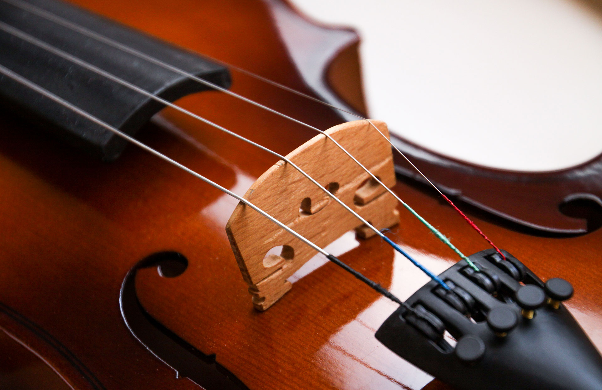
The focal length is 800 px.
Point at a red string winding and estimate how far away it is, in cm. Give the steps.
Pixel: (474, 225)
Edge pixels: (441, 193), (505, 259)
Apparent size = sqrt((505 - 441)**2 + (259 - 193)**2) = 92 px
Actual size ~ 2.1 cm
Distance from the camera = focal length * actual size / apparent size = 800 * 2.1 / 92 = 18.3 cm
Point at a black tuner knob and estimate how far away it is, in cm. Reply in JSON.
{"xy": [530, 299], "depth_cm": 15.8}
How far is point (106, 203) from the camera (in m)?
0.233
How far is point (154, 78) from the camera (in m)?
0.232
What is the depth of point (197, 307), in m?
0.200
